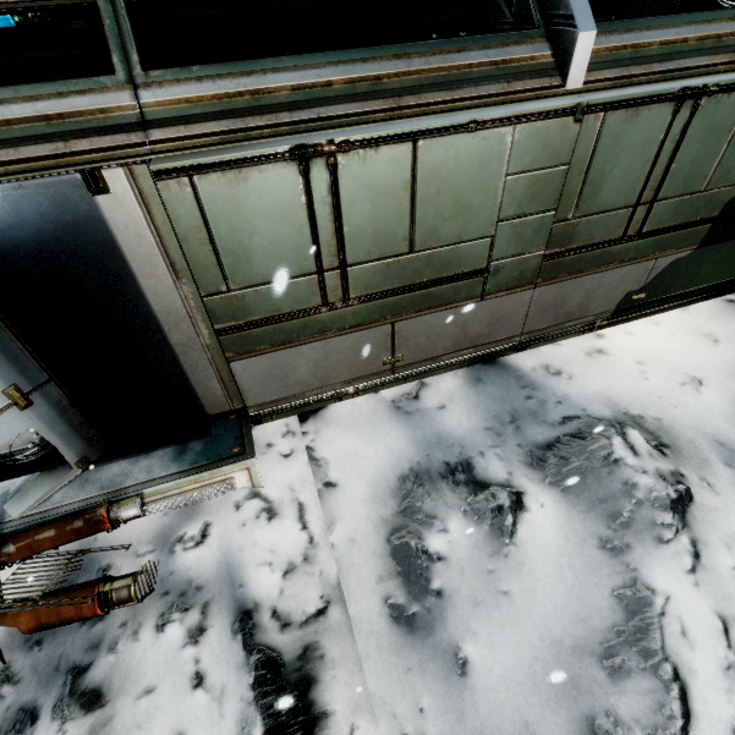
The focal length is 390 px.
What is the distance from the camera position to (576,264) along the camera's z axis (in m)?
4.70

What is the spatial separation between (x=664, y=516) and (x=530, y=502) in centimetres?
106

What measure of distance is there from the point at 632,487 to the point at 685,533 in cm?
50

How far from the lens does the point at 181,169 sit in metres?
2.82

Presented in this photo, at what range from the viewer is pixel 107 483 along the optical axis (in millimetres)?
3998

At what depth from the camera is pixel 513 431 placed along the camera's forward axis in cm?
447

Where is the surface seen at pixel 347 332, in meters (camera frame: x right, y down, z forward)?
(-0.22, -0.38, 4.25)

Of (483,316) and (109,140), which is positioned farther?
(483,316)

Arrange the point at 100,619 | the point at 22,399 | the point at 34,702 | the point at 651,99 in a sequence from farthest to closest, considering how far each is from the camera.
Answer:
the point at 651,99
the point at 22,399
the point at 100,619
the point at 34,702

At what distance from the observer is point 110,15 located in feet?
9.64

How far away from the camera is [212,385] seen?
432 centimetres

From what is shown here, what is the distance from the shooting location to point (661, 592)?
3.10 m

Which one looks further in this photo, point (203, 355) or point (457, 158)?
point (203, 355)

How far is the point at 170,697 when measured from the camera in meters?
2.72

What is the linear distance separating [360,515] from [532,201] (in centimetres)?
362

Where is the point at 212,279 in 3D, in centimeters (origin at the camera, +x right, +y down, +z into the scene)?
(-135, -76, 340)

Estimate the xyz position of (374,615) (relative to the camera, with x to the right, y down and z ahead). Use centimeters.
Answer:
(6, 227, 352)

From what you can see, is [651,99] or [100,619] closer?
[100,619]

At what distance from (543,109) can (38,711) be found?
6.05m

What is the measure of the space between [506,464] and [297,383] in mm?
2445

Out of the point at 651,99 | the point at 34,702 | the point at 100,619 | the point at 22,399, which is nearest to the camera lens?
the point at 34,702

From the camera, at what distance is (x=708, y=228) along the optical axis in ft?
16.5

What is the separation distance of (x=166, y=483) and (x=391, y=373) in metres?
2.78
